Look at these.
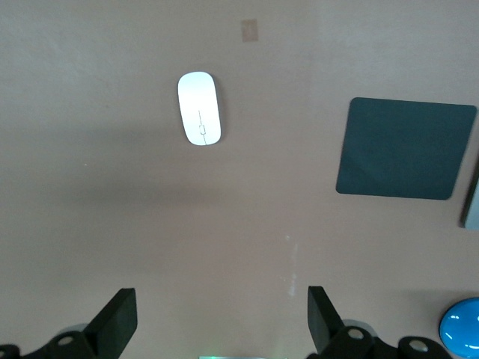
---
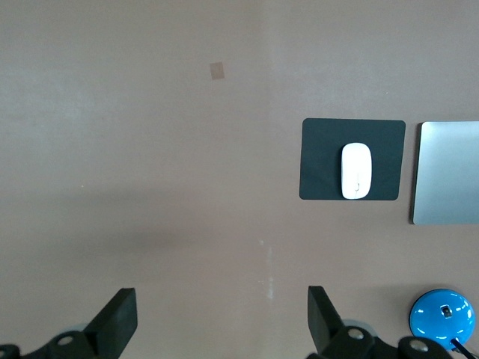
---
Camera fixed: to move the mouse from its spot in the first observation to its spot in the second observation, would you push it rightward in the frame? yes
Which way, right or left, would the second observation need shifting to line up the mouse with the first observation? left
